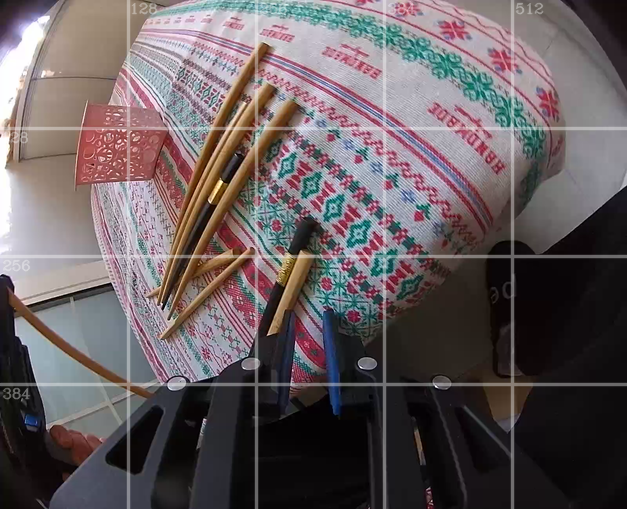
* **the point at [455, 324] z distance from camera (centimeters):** 41.2
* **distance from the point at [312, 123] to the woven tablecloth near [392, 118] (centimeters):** 4.3
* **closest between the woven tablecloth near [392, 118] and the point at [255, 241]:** woven tablecloth near [392, 118]
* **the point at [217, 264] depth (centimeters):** 17.7
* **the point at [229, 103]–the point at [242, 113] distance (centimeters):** 2.0
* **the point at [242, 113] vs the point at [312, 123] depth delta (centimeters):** 2.3
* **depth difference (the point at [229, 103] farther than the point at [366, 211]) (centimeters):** 3.3
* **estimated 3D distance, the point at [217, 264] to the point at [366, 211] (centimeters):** 12.2
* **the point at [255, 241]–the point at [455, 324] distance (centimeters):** 44.3
